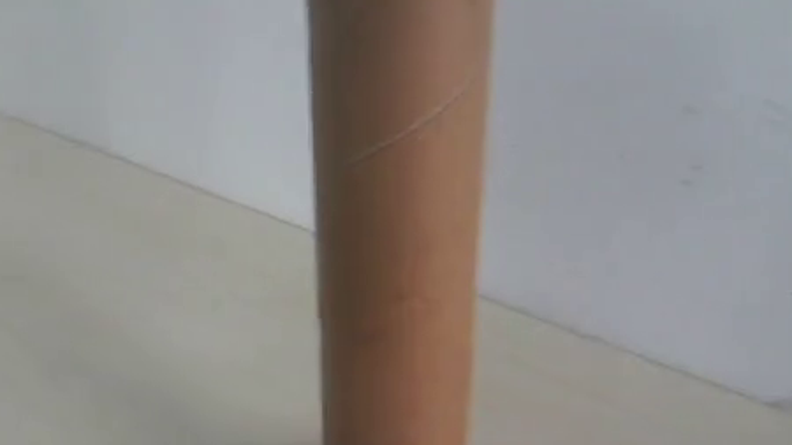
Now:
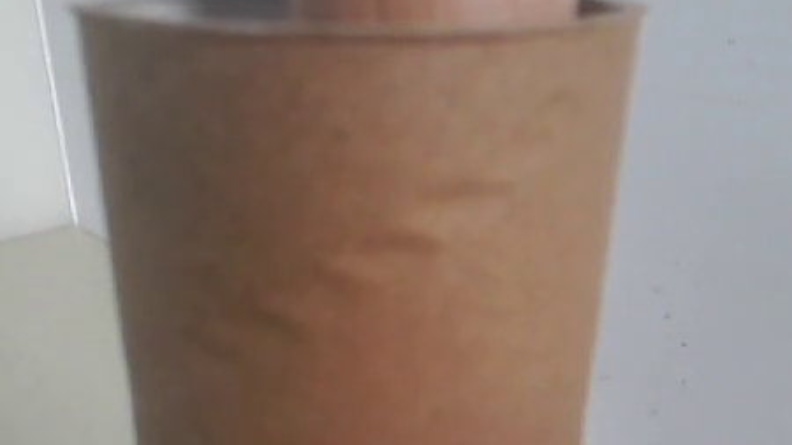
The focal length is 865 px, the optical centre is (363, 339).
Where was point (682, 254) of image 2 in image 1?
[530, 79]
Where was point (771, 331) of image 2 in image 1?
[587, 128]
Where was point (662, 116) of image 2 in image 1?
out of view
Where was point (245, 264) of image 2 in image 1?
out of view
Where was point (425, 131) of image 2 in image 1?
out of view
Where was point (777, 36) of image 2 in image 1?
out of view
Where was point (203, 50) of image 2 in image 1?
out of view
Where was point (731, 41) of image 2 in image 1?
out of view
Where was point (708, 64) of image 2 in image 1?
out of view
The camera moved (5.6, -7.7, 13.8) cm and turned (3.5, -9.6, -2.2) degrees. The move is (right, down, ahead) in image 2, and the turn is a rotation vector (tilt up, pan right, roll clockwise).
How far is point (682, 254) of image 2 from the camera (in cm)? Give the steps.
In image 1: (530, 79)
Lens distortion: small
Without the rotation = (530, 79) rotated by (-3.5, 9.6, 2.2) degrees = (692, 134)
Disparity in y = 134 - 254 = -120 px
Pixels from centre = 134 - 339 = -205 px
Depth = (focal length × move down - pixels from centre × move ahead) / disparity = (865 × (-7.7) - (-205) × 13.8) / (-120) = (-6660.5 - (-2829)) / (-120) = -3831.5 / (-120) = 31.9 cm
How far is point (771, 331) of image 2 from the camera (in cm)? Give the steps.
In image 1: (587, 128)
Lens distortion: small
Without the rotation = (587, 128) rotated by (-3.5, 9.6, 2.2) degrees = (754, 184)
Disparity in y = 184 - 331 = -147 px
Pixels from centre = 184 - 339 = -155 px
Depth = (focal length × move down - pixels from centre × move ahead) / disparity = (865 × (-7.7) - (-155) × 13.8) / (-147) = (-6660.5 - (-2139)) / (-147) = -4521.5 / (-147) = 30.8 cm
